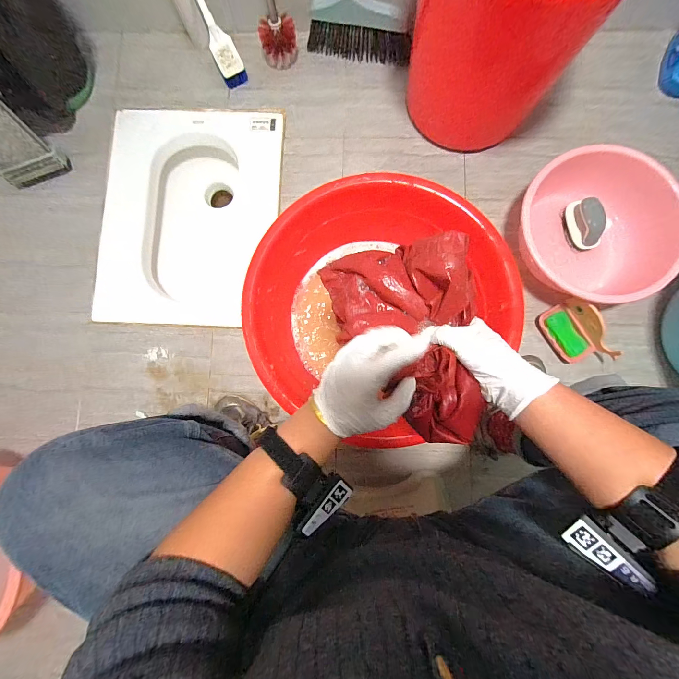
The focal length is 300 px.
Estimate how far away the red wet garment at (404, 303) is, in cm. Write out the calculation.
Edges: (444, 232), (444, 443)
Actual size ≈ 23.6 cm
Size in the image = 443 − 232 = 211 px
Depth = focal length × actual size / size in the image = 300 × 23.6 / 211 = 33.6 cm
